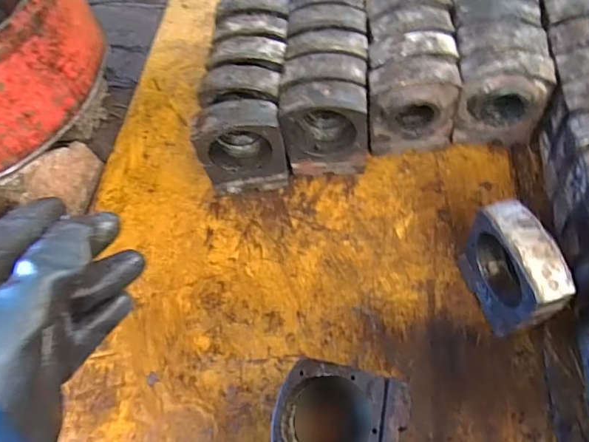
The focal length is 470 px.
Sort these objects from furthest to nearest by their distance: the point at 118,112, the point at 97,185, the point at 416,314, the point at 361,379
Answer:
the point at 118,112 → the point at 97,185 → the point at 416,314 → the point at 361,379

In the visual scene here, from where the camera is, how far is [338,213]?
932 mm

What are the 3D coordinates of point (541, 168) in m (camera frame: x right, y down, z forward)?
(0.487, -0.104, 0.923)

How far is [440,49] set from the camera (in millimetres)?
885

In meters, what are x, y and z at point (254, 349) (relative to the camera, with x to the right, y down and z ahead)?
(-0.068, 0.219, 0.813)

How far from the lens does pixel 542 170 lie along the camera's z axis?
92.1 cm

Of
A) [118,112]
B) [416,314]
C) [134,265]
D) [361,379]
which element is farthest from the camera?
[118,112]

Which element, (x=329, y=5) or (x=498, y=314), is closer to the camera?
(x=498, y=314)

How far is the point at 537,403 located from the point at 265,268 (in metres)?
0.497

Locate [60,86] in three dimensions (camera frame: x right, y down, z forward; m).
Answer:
(-0.403, -0.231, 0.829)

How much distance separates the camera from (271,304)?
0.852 metres

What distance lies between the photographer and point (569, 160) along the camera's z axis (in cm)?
77.7

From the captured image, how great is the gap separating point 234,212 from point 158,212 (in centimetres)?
16.1

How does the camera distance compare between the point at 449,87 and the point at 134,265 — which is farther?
the point at 449,87

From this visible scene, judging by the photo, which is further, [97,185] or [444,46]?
[97,185]

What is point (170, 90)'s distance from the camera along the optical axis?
1.184m

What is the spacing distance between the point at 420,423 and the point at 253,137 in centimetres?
60.6

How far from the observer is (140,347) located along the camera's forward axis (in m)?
0.841

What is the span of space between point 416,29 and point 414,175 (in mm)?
281

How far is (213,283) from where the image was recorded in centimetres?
88.6

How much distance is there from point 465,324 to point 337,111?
0.431m

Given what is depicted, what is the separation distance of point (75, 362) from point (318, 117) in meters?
0.743

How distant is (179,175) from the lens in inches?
40.83
